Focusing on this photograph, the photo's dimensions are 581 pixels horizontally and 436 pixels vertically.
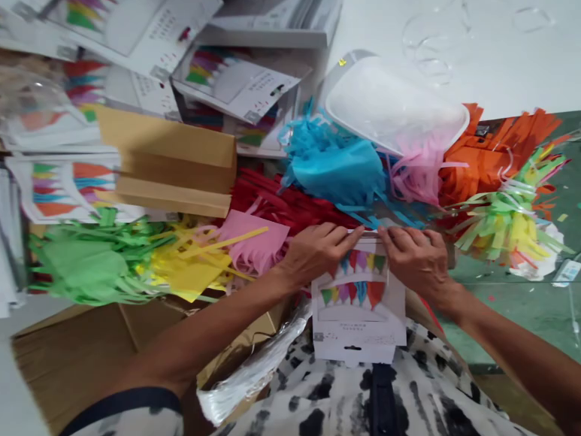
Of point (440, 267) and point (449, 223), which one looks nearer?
point (440, 267)

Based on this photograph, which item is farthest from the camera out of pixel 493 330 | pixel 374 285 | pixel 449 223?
pixel 374 285

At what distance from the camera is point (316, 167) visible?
1.142 feet

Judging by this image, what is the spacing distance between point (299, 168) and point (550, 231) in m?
0.444

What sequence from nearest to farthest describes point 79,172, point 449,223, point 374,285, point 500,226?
point 500,226, point 449,223, point 374,285, point 79,172

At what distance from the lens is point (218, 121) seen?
1.375 ft

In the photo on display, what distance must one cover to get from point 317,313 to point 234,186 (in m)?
0.340

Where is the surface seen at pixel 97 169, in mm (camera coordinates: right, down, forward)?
(-316, -104, 476)

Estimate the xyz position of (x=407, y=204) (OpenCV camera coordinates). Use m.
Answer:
(0.202, -0.032, 0.380)

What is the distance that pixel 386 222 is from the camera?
39.5cm

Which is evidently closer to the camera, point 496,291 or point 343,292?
point 343,292

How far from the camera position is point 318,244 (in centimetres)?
33.3

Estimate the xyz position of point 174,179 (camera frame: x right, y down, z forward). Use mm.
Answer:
(-185, -81, 441)

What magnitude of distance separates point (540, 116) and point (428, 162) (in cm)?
23.2

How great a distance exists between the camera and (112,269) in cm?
46.9

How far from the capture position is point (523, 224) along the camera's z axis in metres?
0.285

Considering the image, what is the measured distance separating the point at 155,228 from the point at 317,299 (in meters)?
0.346

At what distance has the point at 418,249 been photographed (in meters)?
0.304

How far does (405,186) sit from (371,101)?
18.1cm

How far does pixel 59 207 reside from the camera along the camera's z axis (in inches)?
19.86

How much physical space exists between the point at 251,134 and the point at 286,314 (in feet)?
2.574

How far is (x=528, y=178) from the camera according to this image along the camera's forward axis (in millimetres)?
292

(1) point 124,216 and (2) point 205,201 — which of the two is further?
(1) point 124,216
